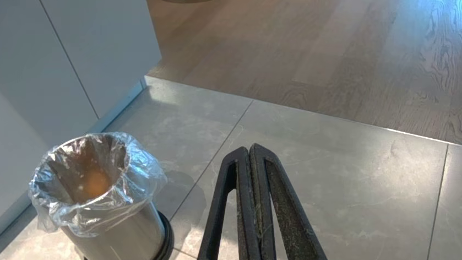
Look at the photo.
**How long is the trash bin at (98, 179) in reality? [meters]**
close to 0.359 meters

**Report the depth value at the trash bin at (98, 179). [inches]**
About 30.5 inches.

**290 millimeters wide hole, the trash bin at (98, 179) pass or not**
yes

